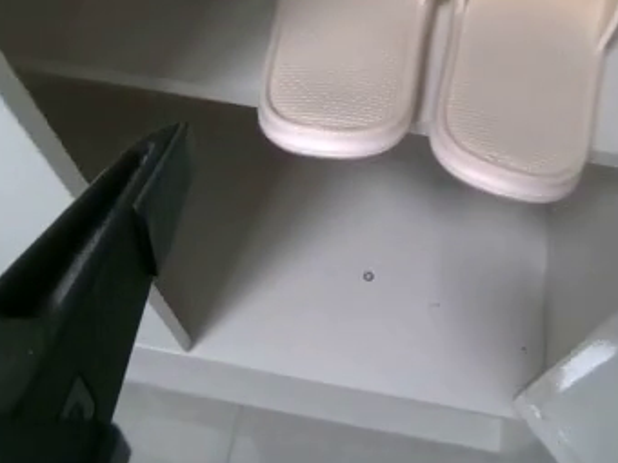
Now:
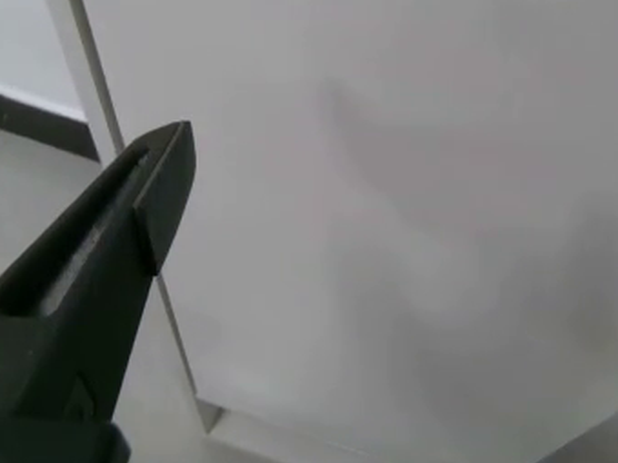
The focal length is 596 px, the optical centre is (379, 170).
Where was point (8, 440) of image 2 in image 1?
on the gripper
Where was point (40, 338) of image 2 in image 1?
on the gripper
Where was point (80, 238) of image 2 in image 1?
on the gripper
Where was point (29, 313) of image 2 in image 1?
on the gripper
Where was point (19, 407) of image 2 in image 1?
on the gripper
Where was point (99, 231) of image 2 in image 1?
on the gripper
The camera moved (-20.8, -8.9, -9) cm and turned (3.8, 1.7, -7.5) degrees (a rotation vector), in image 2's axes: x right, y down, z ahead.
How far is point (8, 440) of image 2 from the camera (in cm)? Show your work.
Same point in image 1: it moves with the camera, so can't triangulate
Depth ≈ 5.7 cm
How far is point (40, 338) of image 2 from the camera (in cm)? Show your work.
Same point in image 1: it moves with the camera, so can't triangulate
Depth ≈ 7.0 cm
